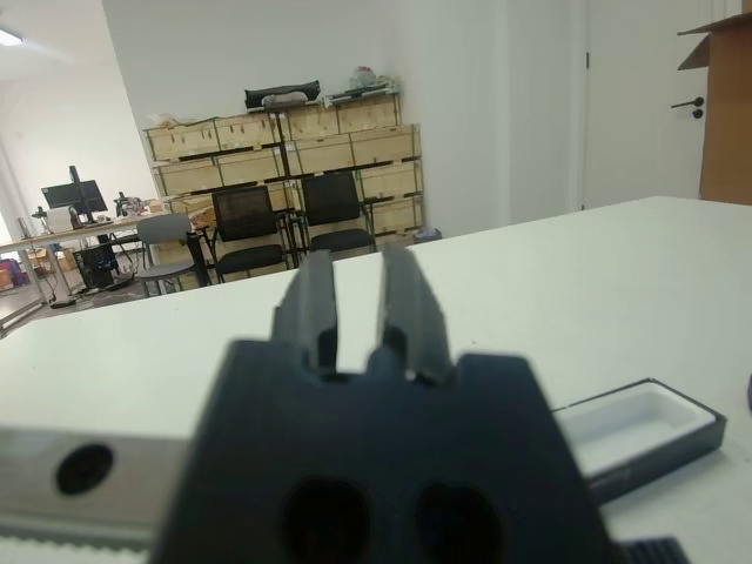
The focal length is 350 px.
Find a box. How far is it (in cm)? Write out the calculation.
Location: (640, 424)
Edge pixels: (625, 387), (667, 473)
Size in pixels = √((667 - 625)² + (473 - 387)²) = 96 px
Actual size ≈ 5.3 cm
Depth = focal length · actual size / size in pixels = 350 · 5.3 / 96 = 19.3 cm
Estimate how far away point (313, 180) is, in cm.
276.0
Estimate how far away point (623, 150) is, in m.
2.320
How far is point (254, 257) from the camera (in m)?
2.446
